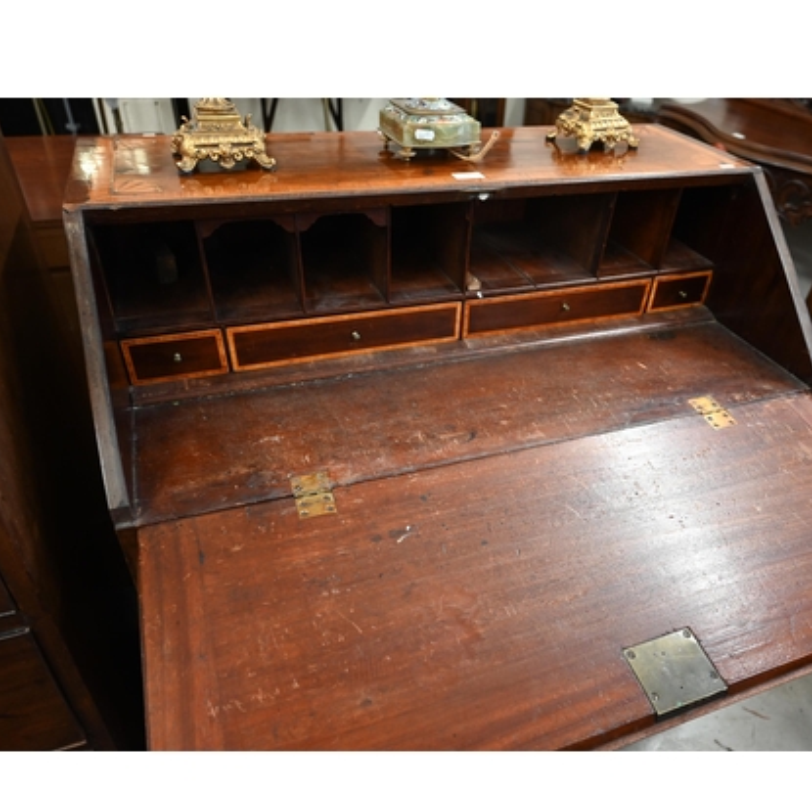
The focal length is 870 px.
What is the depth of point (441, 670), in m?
0.85
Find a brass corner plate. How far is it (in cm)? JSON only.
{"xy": [674, 672], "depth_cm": 86.4}
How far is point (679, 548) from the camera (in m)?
0.98
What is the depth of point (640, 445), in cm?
110.8
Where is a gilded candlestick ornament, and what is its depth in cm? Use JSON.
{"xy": [220, 137], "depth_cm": 107.5}
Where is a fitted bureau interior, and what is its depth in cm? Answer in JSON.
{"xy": [423, 329], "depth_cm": 120.9}
